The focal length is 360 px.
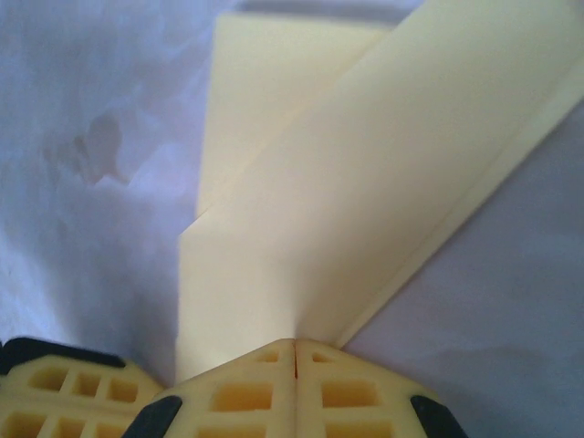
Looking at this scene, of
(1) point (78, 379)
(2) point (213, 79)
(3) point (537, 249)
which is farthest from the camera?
(1) point (78, 379)

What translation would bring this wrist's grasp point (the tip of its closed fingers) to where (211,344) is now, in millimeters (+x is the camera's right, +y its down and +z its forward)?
(-27, 5, 25)

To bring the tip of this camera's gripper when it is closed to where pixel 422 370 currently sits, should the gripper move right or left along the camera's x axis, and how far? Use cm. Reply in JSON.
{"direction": "right", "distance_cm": 2.7}

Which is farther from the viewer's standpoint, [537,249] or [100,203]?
[100,203]

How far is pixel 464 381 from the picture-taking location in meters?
0.07

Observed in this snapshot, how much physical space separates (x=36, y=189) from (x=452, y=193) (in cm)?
20.8

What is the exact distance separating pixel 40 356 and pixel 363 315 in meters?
0.12

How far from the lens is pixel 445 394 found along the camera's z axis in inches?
2.89

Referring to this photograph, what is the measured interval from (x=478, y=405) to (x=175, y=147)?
0.348 ft

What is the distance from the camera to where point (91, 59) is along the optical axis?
0.461ft

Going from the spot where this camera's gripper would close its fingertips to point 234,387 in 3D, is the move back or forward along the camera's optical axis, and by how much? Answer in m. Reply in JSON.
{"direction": "back", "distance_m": 0.022}

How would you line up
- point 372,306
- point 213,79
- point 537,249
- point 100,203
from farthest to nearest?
point 100,203 > point 213,79 > point 372,306 > point 537,249

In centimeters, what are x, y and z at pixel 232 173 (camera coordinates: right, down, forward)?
(-1.7, -1.4, 10.2)

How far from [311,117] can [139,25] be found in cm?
7.8

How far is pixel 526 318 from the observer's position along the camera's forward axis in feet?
0.21

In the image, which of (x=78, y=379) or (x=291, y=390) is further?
(x=78, y=379)

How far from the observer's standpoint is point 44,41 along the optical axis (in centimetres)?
16.3

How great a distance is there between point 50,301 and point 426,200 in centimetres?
21.4

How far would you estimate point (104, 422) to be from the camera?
4.40 inches

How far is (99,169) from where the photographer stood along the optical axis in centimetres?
14.7

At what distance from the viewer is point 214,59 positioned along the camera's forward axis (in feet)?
0.33

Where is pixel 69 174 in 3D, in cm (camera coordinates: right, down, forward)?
(-10.3, -2.2, 16.5)

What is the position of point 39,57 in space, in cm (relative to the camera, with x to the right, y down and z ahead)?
(-12.0, -7.8, 16.9)

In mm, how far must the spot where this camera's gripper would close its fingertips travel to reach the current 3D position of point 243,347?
22

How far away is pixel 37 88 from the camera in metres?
0.17
